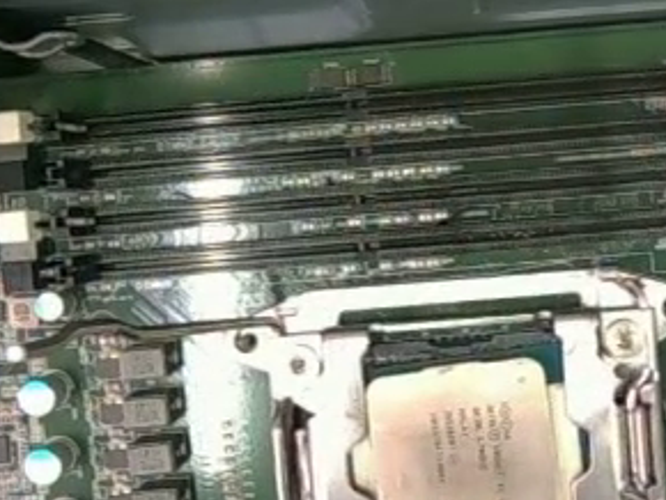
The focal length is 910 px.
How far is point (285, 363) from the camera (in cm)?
19.8
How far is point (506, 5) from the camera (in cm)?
18.3
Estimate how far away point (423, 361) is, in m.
0.20
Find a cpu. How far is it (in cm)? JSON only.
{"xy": [453, 439], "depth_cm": 19.5}
